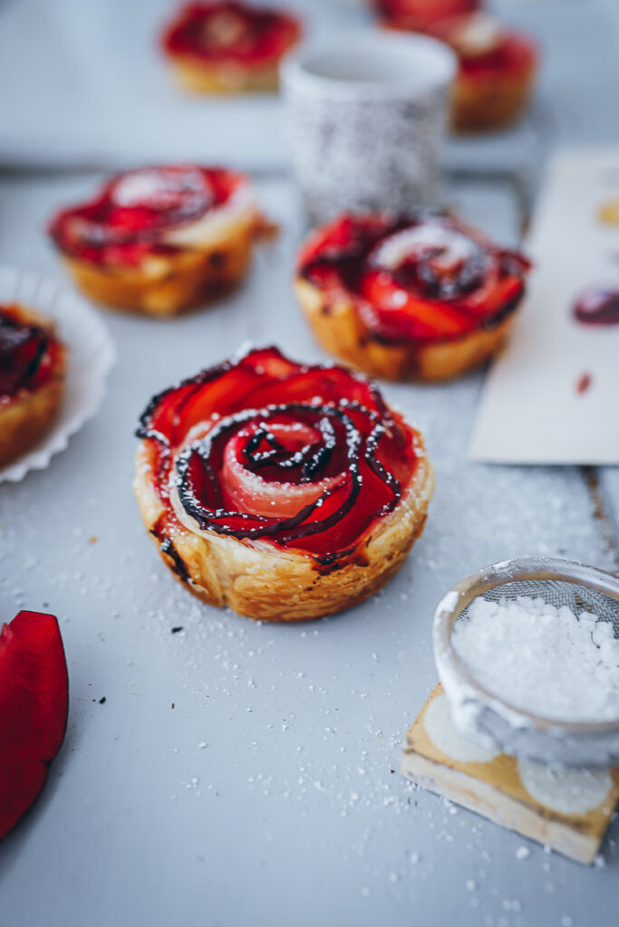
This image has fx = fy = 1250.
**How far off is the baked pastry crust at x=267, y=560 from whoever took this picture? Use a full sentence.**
The distance between the lens and the baked pastry crust at x=267, y=560 is 33 centimetres.

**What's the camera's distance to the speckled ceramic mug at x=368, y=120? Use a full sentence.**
From where the picture was taken, the speckled ceramic mug at x=368, y=120 is about 47 centimetres away.

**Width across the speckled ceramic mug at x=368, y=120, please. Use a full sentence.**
Width-wise, the speckled ceramic mug at x=368, y=120 comes in at 8 centimetres.

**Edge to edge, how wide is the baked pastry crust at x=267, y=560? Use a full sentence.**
The baked pastry crust at x=267, y=560 is roughly 8 centimetres across.

